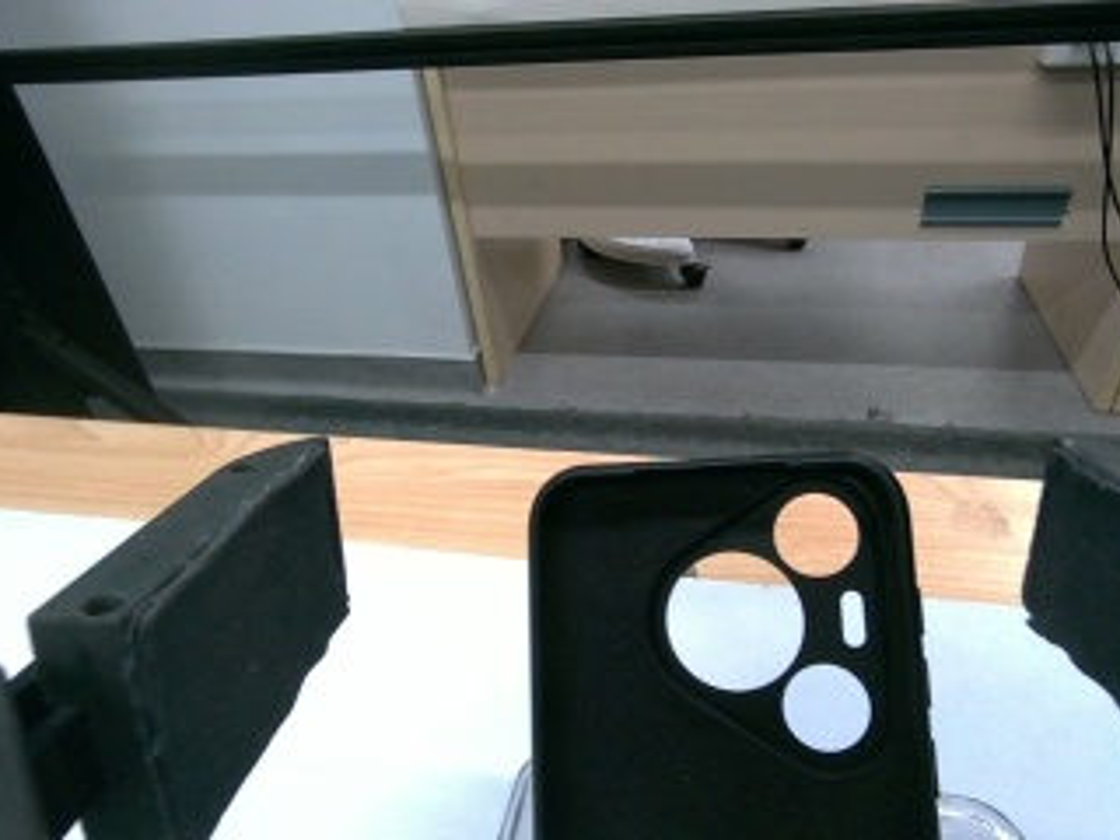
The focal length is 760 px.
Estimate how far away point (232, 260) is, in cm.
149.1
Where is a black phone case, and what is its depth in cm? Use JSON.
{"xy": [666, 757], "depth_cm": 15.6}
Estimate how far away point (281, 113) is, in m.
1.290
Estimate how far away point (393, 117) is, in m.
1.264
